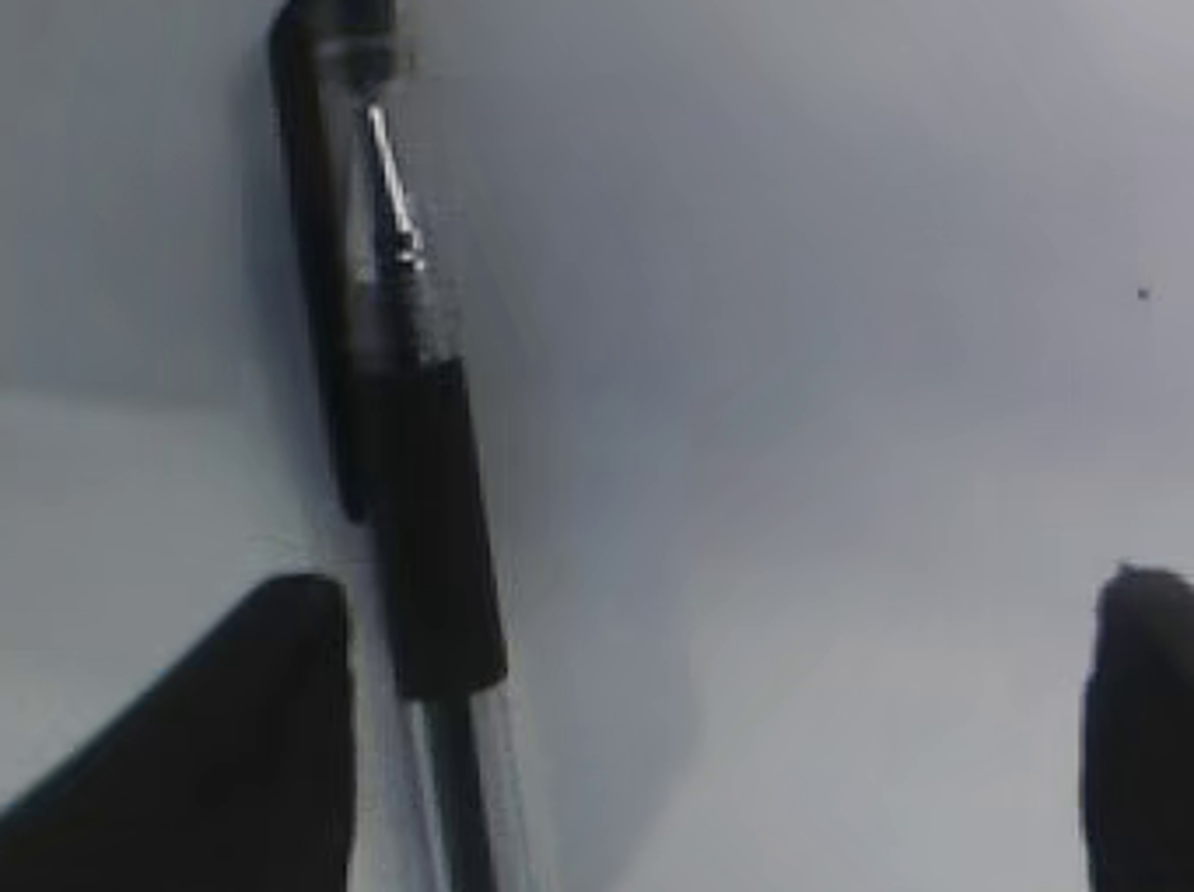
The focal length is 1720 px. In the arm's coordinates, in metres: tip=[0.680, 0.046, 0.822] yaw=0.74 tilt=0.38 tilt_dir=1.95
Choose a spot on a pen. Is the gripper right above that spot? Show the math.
Pen: at (414, 480)
Spot straight below the gripper: (653, 574)
Error right in the picture ≈ -0.023 m
Error up in the picture ≈ 0.010 m
Picture right, in the arm's axes = (cos(yaw), sin(yaw)) = (cos(0.74), sin(0.74)) = (0.738, 0.674)
Picture up, in the arm's axes = (-sin(yaw), cos(yaw)) = (-0.674, 0.738)
Move = error right × picture right + error up × picture up = -0.023 × (0.738, 0.674) + 0.010 × (-0.674, 0.738) = (-0.024, -0.008) m
New position = tip + move = (0.680, 0.046) + (-0.024, -0.008) = (0.656, 0.038) m
Length of the move = √((-0.024)² + (-0.008)²) = 0.025 m
Lined up (within 0.02 m)? 0.025 ≥ 0.02, so no
